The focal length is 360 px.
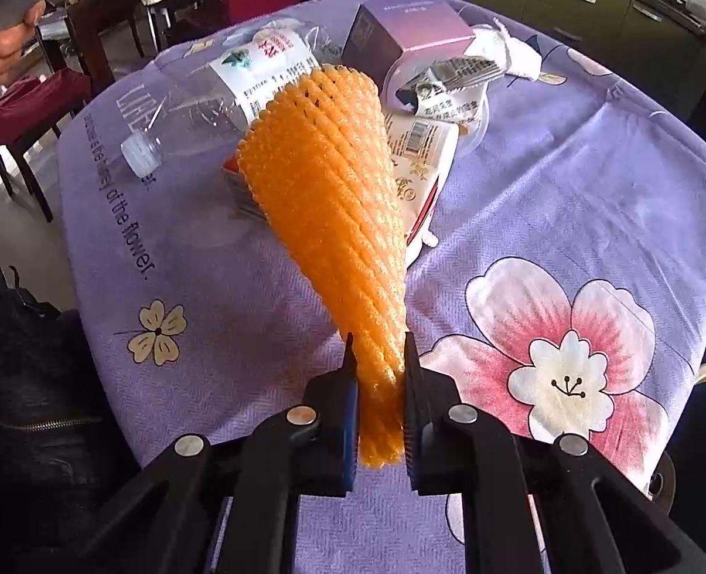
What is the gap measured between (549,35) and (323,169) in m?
1.853

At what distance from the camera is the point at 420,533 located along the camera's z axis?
0.117 m

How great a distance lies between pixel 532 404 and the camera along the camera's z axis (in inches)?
5.52

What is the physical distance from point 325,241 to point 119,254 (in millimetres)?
154

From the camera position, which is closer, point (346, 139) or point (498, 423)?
point (498, 423)

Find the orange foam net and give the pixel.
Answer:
(331, 201)

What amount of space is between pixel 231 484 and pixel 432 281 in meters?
0.130

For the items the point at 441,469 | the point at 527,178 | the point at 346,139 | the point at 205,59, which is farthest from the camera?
the point at 205,59

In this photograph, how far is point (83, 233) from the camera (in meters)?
0.194

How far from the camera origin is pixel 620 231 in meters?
0.187

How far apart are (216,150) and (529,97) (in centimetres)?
26.7

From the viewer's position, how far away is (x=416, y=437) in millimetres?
77

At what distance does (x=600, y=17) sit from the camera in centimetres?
98.6

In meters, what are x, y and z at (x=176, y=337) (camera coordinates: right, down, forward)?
(-0.085, 0.025, 0.159)

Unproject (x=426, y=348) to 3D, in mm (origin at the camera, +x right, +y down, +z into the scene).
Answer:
(32, 27, 156)

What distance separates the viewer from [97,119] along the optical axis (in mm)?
268

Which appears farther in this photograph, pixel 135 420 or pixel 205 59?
pixel 205 59

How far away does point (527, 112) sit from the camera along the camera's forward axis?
248mm
